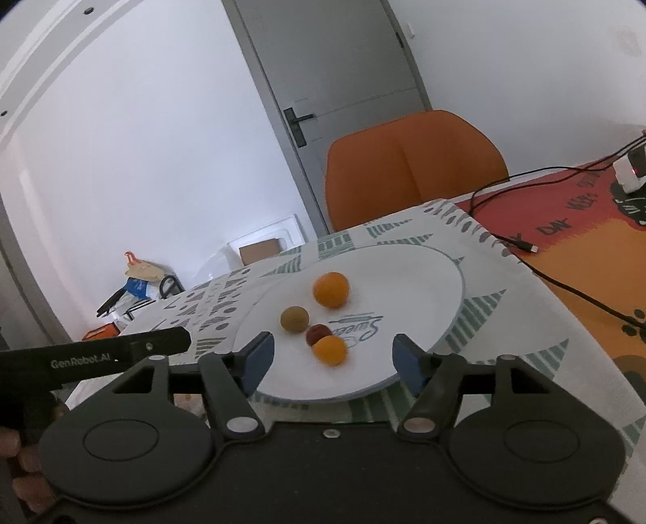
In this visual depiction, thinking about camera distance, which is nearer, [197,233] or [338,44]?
[338,44]

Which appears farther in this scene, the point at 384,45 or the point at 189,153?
the point at 189,153

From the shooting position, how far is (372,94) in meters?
1.471

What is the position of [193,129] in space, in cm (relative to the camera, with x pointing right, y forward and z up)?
(-81.8, 151.6, 81.5)

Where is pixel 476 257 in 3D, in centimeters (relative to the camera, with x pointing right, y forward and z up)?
(15.2, 29.1, 1.0)

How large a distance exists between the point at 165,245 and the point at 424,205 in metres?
1.814

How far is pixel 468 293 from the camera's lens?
0.255m

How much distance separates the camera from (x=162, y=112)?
57.26 inches

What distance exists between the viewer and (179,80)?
4.527ft

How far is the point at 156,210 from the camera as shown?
67.00 inches

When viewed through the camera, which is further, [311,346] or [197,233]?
[197,233]

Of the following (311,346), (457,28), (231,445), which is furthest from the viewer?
(457,28)

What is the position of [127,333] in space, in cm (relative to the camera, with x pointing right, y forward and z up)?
(-41.6, 50.1, -13.5)

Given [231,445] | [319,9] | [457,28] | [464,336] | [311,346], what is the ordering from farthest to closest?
[319,9]
[457,28]
[311,346]
[464,336]
[231,445]

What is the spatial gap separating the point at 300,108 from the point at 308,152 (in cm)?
26.2

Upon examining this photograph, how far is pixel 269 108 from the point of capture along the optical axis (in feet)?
4.868

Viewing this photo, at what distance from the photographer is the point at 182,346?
0.553 feet

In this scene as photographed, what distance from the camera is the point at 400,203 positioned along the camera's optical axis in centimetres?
74.0

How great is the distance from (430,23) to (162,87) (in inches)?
60.59

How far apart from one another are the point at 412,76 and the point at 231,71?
3.404 feet

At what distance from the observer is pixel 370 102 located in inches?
58.67

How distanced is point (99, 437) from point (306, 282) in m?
0.291

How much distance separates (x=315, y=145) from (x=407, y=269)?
4.828ft
